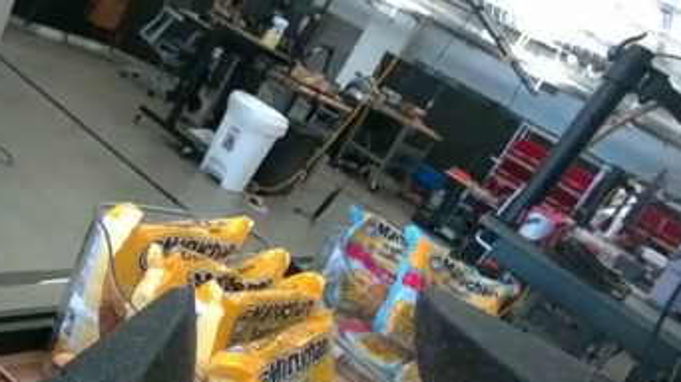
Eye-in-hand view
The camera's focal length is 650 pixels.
> Give the depth of the spot at pixel x=218, y=239 relative to the camera. Measure in meters.
roughly 0.43 meters
> Depth to the spot at pixel x=307, y=217, please. Measure in meters.
roughly 4.39 meters
> distance from camera to the spot at pixel x=204, y=114 (meters)?
roughly 4.87 meters
> Which object has the greater depth, the spot at pixel x=210, y=235 or the spot at pixel x=18, y=265?
the spot at pixel x=18, y=265
